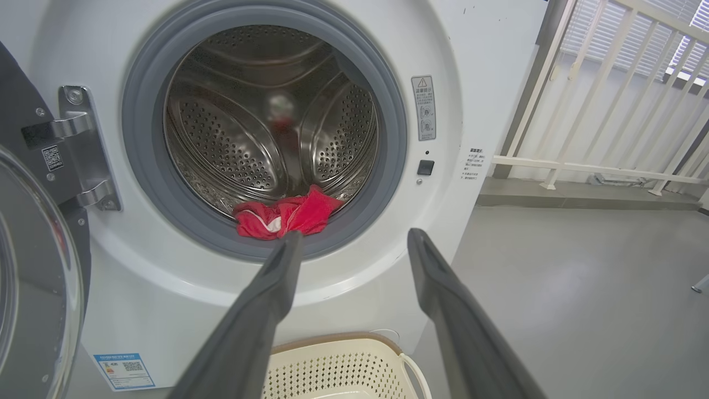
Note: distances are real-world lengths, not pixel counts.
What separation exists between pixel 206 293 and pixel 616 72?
1.94 meters

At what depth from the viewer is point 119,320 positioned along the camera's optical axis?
365 millimetres

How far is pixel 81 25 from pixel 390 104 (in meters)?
0.31

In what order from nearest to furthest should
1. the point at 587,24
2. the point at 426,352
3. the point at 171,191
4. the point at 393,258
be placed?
the point at 171,191 < the point at 393,258 < the point at 426,352 < the point at 587,24

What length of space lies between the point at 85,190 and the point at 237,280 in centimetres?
21.6

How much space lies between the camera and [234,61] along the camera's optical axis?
527mm

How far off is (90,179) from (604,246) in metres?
1.64

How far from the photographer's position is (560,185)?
5.201ft

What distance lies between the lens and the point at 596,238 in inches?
46.79

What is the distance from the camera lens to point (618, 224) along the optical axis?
52.69 inches

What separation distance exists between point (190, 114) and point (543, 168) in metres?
1.80

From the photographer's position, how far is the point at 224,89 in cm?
56.2

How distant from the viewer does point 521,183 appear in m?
1.57

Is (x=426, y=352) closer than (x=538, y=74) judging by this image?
Yes

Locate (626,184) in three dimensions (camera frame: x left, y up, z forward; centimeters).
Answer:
(-178.2, 5.4, 168.5)

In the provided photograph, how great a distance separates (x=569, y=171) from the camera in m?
1.58

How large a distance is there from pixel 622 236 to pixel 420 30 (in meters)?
1.58

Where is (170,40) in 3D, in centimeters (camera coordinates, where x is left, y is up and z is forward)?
(17.3, 14.4, 24.5)

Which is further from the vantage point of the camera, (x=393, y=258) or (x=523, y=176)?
(x=523, y=176)

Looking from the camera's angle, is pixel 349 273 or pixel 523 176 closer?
pixel 349 273

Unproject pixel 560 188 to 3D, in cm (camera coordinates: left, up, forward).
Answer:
(-122.0, 2.8, 155.8)

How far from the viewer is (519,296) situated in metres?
0.82

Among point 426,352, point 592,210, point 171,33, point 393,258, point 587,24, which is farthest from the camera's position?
point 592,210
